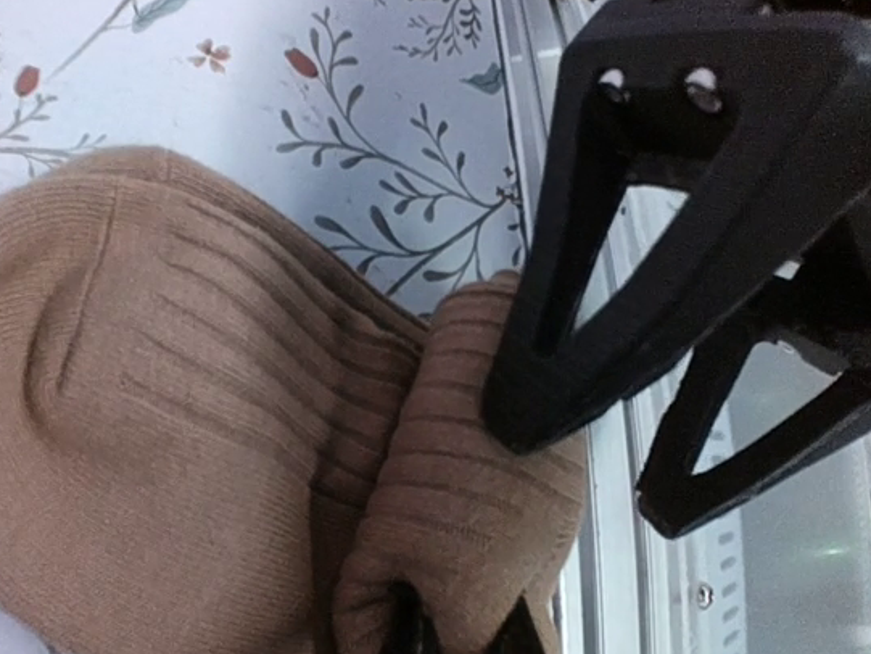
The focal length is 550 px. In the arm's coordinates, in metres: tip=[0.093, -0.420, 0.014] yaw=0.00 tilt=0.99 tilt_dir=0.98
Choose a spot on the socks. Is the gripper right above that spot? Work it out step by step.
Socks: pixel (158, 443)
Going straight down, the gripper lands at: (407, 604)
Gap right in the image ≈ -0.055 m
Gap up in the image ≈ 0.028 m
Image right, in the arm's axes = (cos(yaw), sin(yaw)) = (cos(0.00), sin(0.00)) = (1.000, 0.000)
Image up, in the arm's axes = (-sin(yaw), cos(yaw)) = (0.000, 1.000)
Move = gap right * image right + gap up * image up = -0.055 * (1.000, 0.000) + 0.028 * (0.000, 1.000) = (-0.055, 0.028) m
Target = tip + move = (0.093, -0.420) + (-0.055, 0.028) = (0.038, -0.392) m
Length of the move = sqrt((-0.055)^2 + 0.028^2) = 0.062 m
Lined up (within 0.02 m)? 0.062 >= 0.02, so no
